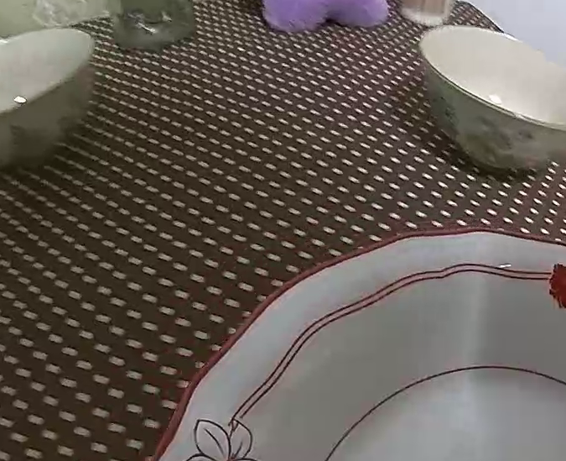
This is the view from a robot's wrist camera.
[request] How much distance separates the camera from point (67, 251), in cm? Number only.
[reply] 27.4
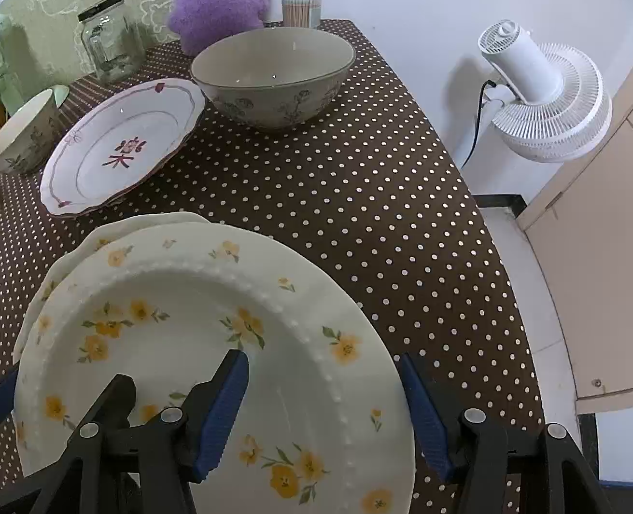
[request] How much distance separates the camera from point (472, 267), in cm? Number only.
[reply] 18.6
